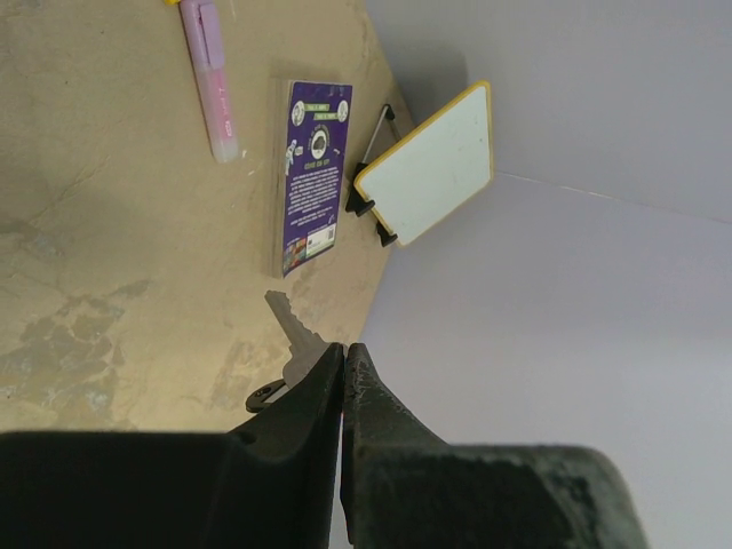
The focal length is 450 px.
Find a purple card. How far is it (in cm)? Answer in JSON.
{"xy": [318, 105], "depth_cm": 44.6}
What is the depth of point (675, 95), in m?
0.508
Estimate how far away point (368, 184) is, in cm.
57.9
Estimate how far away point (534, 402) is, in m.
0.771
